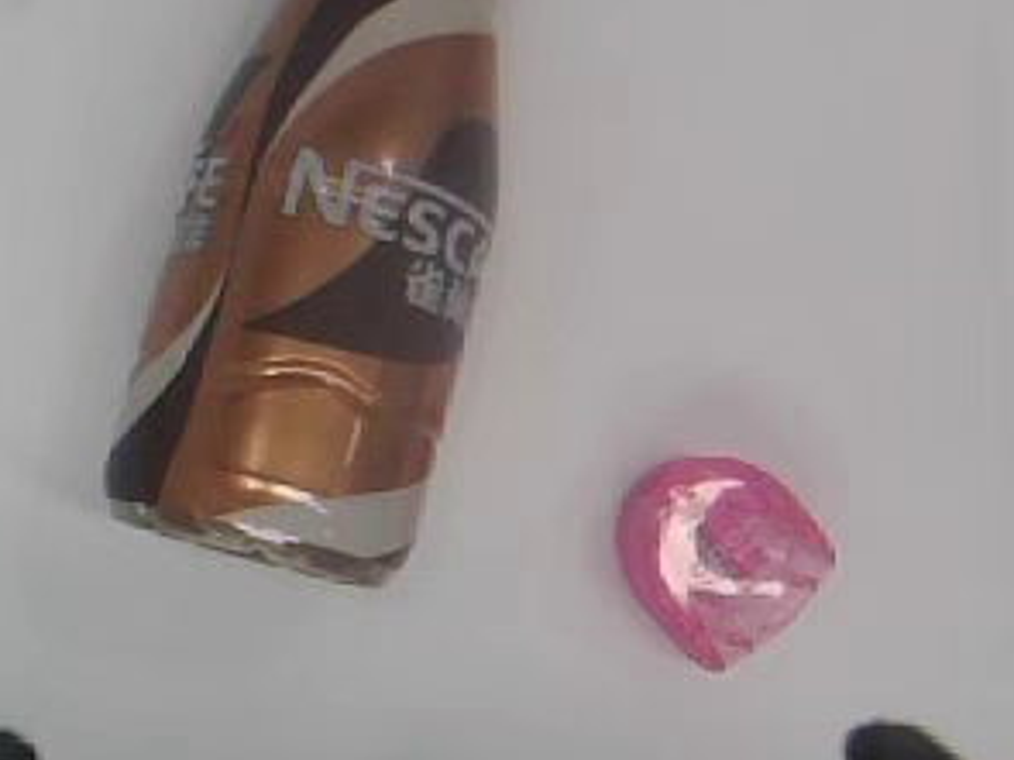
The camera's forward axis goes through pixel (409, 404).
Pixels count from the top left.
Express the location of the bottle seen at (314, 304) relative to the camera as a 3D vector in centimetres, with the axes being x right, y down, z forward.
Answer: (-1.7, -1.7, 28.5)
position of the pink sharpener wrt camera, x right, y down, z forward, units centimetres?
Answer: (6.3, 3.0, 33.9)
